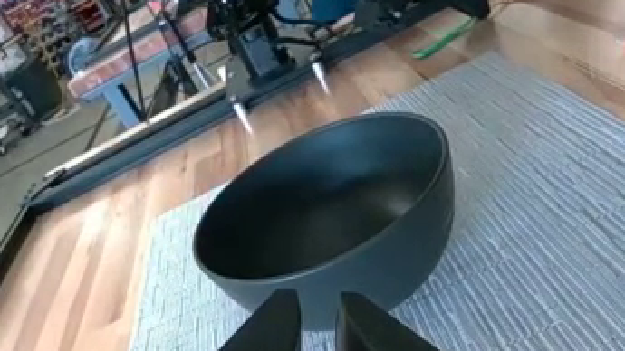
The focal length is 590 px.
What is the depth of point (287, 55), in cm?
72.6
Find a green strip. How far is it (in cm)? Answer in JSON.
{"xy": [439, 46], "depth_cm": 61.2}
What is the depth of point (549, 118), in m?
0.408
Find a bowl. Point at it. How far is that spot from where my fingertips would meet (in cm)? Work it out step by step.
Where the fingertips would meet: pixel (327, 323), depth: about 11.0 cm
Bowl: pixel (326, 225), depth: about 38.4 cm
Forward = object depth - fingertip depth = 38.4 - 11.0 = 27.4 cm
Right of the fingertips: about 2.5 cm
Down from the fingertips: about -1.6 cm
Distance = sqrt(forward^2 + right^2 + down^2) = sqrt(27.4^2 + 2.5^2 + (-1.6)^2) = 27.6 cm
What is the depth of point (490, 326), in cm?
28.9
